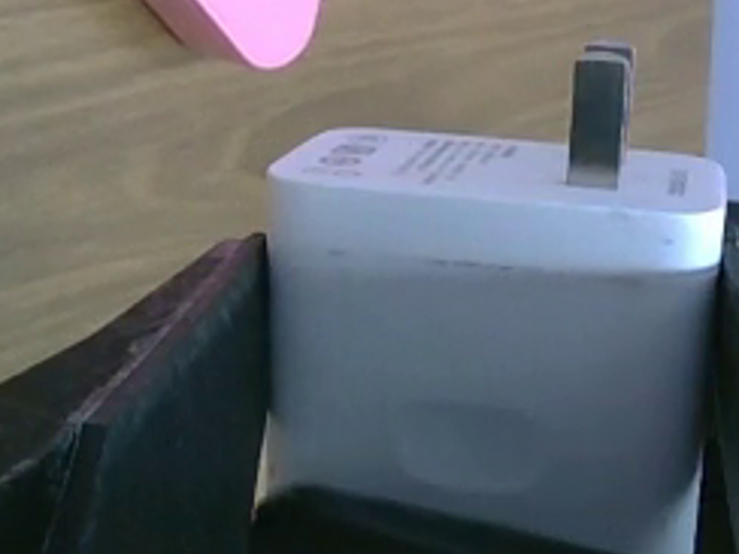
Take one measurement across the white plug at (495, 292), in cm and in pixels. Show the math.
Physical size ≈ 5.0 cm
Edge pixels: (273, 271), (710, 313)
Size in the image = √((710 − 273)² + (313 − 271)²) = 439 px
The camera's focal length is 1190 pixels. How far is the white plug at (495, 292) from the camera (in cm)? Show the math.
Distance = focal length × physical size / size in the image = 1190 × 5.0 / 439 = 13.6 cm
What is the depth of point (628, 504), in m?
0.136
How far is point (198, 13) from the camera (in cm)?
29.3
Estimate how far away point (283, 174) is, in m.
0.135
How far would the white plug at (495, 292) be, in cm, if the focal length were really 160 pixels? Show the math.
Distance = focal length × physical size / size in the image = 160 × 5.0 / 439 = 1.8 cm
